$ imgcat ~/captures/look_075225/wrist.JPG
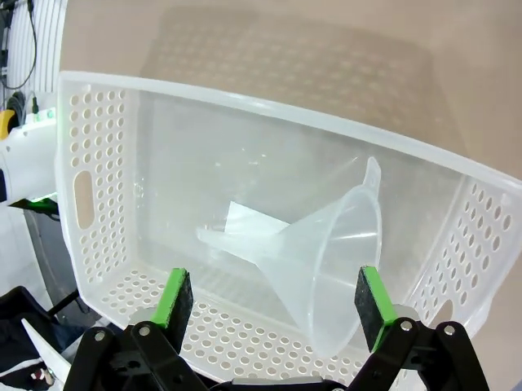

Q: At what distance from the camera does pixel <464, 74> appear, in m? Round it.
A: 0.15
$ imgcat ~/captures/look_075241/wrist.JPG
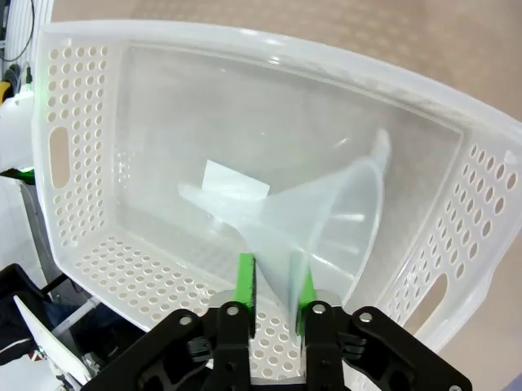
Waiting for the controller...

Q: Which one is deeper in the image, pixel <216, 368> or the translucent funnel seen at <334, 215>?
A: translucent funnel seen at <334, 215>
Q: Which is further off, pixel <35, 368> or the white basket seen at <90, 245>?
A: pixel <35, 368>
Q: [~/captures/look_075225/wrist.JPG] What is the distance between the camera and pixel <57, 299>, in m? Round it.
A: 2.16
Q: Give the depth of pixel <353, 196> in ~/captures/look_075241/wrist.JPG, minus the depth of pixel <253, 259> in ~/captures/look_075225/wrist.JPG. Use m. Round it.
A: -0.05
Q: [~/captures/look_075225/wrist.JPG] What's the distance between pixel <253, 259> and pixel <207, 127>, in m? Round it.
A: 0.11
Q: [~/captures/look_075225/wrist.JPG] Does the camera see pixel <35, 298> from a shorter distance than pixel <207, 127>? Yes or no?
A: no
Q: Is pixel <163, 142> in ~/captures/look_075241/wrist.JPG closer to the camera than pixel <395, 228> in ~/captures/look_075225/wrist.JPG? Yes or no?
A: no
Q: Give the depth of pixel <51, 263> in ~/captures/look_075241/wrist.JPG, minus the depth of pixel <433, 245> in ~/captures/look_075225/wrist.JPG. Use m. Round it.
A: 1.88
